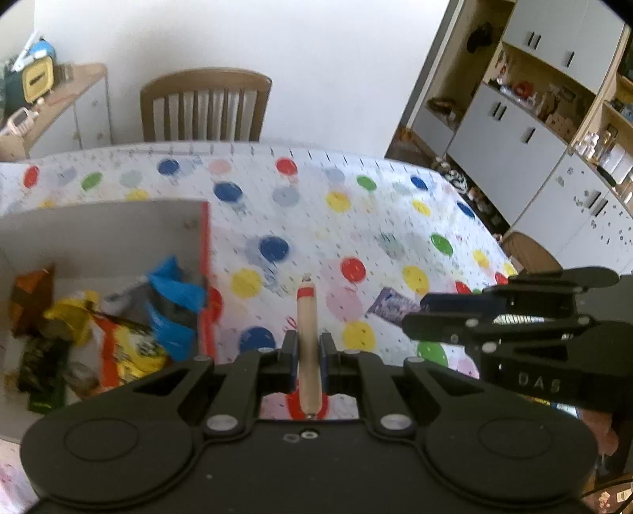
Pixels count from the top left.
1. Does point (x=155, y=252) fall at a range of less than 47 cm from the camera?
Yes.
2. Point (x=80, y=288) vs point (x=383, y=94), which is nearer the lens?
Point (x=80, y=288).
3. Now determine: point (x=168, y=247) or point (x=528, y=176), which is farther from the camera?
Point (x=528, y=176).
4. What distance is point (x=393, y=240) from the camera at?
Approx. 44.2 cm.
5. Point (x=80, y=288) to point (x=155, y=252), how far?
Approx. 11.0 cm.
